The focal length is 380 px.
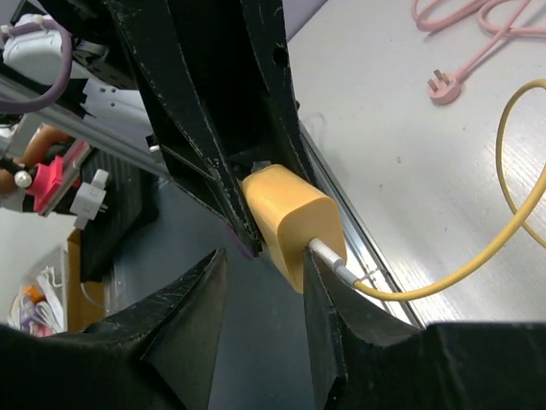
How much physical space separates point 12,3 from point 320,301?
698mm

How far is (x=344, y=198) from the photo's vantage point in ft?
1.72

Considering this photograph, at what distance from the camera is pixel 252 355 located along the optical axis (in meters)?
0.53

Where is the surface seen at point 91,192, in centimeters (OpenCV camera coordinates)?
(-44.8, -3.1, 93.5)

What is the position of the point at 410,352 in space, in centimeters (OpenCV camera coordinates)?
(1.4, 1.5, 3.7)

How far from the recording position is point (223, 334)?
1.922 feet

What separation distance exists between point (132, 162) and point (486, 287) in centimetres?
64.0

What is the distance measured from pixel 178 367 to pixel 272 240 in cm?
7.7

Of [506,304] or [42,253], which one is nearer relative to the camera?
[506,304]

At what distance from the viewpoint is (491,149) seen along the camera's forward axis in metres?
0.42

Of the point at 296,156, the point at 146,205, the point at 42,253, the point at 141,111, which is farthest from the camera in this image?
the point at 42,253

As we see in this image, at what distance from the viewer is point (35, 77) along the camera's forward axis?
1.423 ft

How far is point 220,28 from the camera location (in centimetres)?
16.3

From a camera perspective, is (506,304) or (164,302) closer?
(164,302)

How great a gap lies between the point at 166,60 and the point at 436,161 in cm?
38.4

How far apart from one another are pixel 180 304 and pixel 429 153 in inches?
17.42

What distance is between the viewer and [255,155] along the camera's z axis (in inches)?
7.00

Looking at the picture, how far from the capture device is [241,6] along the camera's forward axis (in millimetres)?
159

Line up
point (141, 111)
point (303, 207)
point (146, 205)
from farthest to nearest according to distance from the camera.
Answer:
point (146, 205), point (141, 111), point (303, 207)

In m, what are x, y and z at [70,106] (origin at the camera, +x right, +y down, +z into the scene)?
(-0.261, -0.127, 0.488)

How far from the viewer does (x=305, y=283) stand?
5.71 inches

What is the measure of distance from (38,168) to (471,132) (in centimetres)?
137.1

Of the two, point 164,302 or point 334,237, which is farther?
point 334,237
